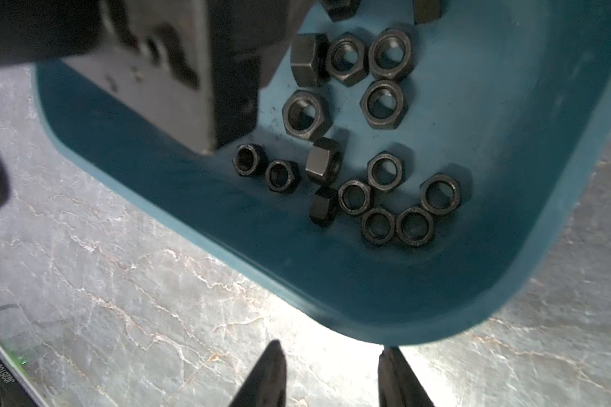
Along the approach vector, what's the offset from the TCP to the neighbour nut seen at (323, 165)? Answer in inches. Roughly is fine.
about 3 inches
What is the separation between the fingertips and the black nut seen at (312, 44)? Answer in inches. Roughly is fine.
about 5 inches
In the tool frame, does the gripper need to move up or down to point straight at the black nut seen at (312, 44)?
up
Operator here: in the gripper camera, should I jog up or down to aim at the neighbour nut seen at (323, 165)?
up
